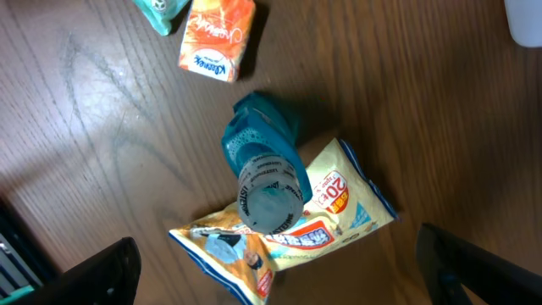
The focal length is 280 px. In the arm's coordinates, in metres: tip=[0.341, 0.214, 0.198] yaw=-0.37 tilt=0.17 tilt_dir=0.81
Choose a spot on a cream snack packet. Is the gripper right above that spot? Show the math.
Cream snack packet: at (240, 255)
Going straight down, the gripper lands at: (264, 209)
Offset right in the image: about -0.021 m
Offset up in the image: about -0.135 m
Image right, in the arm's axes = (cos(yaw), sin(yaw)) = (cos(-0.37), sin(-0.37)) = (0.932, -0.362)
Image up, in the arm's axes = (-sin(yaw), cos(yaw)) = (0.362, 0.932)
Move = offset right * image right + offset up * image up = -0.021 * (0.932, -0.362) + (-0.135) * (0.362, 0.932) = (-0.068, -0.118) m
New position = tip + move = (0.341, 0.214) + (-0.068, -0.118) = (0.273, 0.096) m
Distance to move = sqrt((-0.068)^2 + (-0.118)^2) = 0.136 m
Lined up (within 0.02 m)? 0.136 >= 0.02, so no
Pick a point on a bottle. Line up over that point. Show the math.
Bottle: at (260, 134)
Going straight down, the gripper lands at: (264, 209)
Offset right in the image: about 0.000 m
Offset up in the image: about 0.025 m
Image right, in the arm's axes = (cos(yaw), sin(yaw)) = (cos(-0.37), sin(-0.37)) = (0.932, -0.362)
Image up, in the arm's axes = (-sin(yaw), cos(yaw)) = (0.362, 0.932)
Move = offset right * image right + offset up * image up = 0.000 * (0.932, -0.362) + 0.025 * (0.362, 0.932) = (0.009, 0.023) m
New position = tip + move = (0.341, 0.214) + (0.009, 0.023) = (0.350, 0.237) m
Distance to move = sqrt(0.009^2 + 0.023^2) = 0.025 m
Already lined up (within 0.02 m)? 0.025 >= 0.02, so no
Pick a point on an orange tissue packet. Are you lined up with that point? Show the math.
Orange tissue packet: at (218, 24)
Going straight down, the gripper lands at: (264, 209)
Offset right in the image: about -0.032 m
Offset up in the image: about 0.100 m
Image right, in the arm's axes = (cos(yaw), sin(yaw)) = (cos(-0.37), sin(-0.37)) = (0.932, -0.362)
Image up, in the arm's axes = (-sin(yaw), cos(yaw)) = (0.362, 0.932)
Move = offset right * image right + offset up * image up = -0.032 * (0.932, -0.362) + 0.100 * (0.362, 0.932) = (0.006, 0.105) m
New position = tip + move = (0.341, 0.214) + (0.006, 0.105) = (0.347, 0.319) m
Distance to move = sqrt(0.006^2 + 0.105^2) = 0.105 m
Lined up (within 0.02 m)? 0.105 >= 0.02, so no
